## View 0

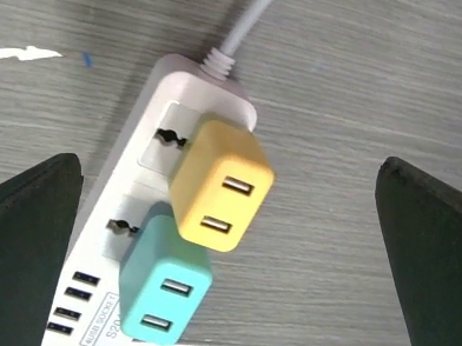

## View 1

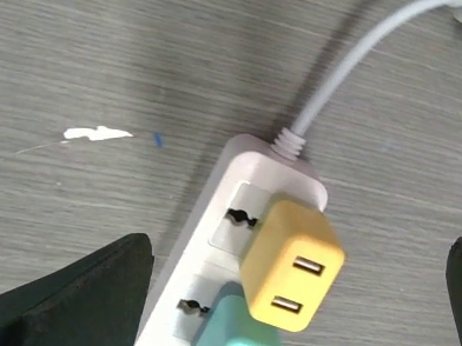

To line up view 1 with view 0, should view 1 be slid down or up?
Up
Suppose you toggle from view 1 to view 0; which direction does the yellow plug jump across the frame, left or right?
Left
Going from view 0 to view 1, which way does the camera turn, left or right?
Left
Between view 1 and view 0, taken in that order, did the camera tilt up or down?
Down
